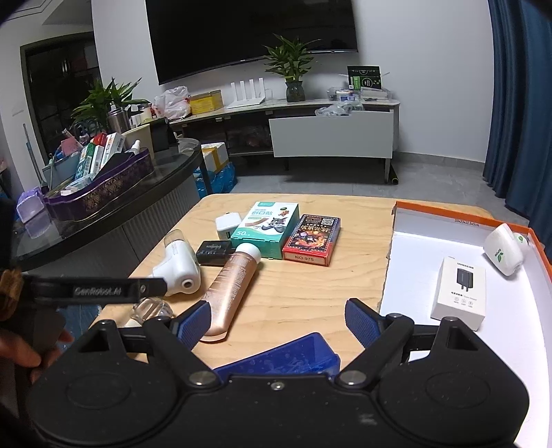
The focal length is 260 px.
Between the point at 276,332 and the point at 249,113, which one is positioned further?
the point at 249,113

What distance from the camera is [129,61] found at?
1459 millimetres

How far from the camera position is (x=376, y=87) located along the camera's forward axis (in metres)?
1.207

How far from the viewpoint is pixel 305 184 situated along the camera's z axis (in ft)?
4.536

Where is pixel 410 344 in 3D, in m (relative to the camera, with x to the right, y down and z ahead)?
(0.050, 0.039, 0.082)

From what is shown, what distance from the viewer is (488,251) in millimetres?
255

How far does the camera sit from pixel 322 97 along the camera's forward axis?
142.3cm

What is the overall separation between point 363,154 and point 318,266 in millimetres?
1013

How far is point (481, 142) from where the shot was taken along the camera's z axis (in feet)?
4.013

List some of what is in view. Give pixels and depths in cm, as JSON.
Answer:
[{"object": "purple tray", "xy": [104, 193], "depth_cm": 42.5}, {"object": "dark round table", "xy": [145, 193], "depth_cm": 46.6}, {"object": "white charger carton", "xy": [461, 293], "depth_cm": 20.8}, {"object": "TV cabinet", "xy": [328, 134], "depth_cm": 112.7}, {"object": "orange-rimmed box", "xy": [414, 248], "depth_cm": 31.1}]

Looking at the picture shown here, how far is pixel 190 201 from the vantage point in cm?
70.8

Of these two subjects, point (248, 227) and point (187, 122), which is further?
point (187, 122)

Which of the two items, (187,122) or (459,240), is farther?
(187,122)

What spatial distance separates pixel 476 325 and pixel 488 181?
1.588 m

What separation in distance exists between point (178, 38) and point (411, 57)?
1.523 metres

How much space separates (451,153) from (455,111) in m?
0.304

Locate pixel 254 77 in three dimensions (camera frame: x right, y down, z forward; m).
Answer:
(-0.147, -1.057, 1.405)

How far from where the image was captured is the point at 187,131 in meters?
1.411
